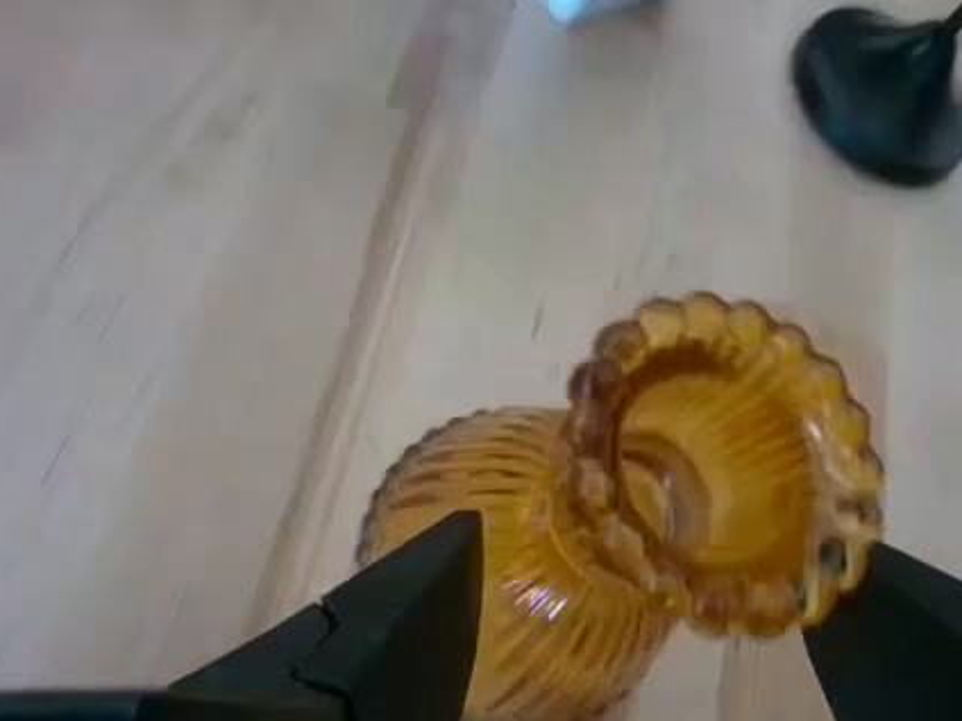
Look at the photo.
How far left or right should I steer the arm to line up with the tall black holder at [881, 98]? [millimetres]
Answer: From here, 86 mm right.
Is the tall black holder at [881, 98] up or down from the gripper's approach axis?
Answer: It's up.
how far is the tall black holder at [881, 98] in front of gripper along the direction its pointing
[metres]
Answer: 0.154 m in the pointing direction.
